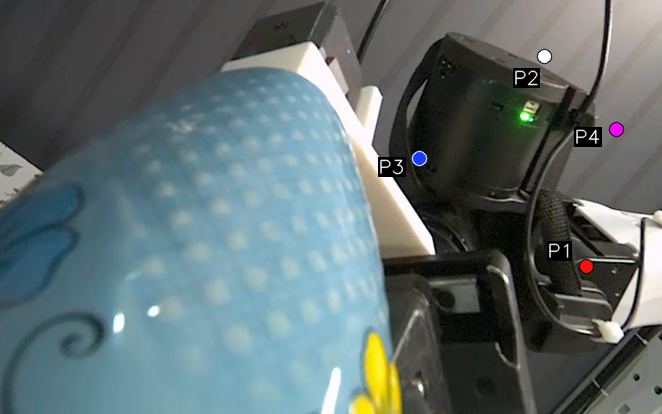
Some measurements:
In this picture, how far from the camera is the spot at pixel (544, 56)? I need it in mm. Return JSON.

{"result_mm": 637}

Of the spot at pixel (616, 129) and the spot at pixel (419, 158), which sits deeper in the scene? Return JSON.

{"result": "spot at pixel (616, 129)"}

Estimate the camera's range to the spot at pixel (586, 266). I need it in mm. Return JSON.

{"result_mm": 271}

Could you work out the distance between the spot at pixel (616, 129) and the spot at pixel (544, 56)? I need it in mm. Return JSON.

{"result_mm": 135}

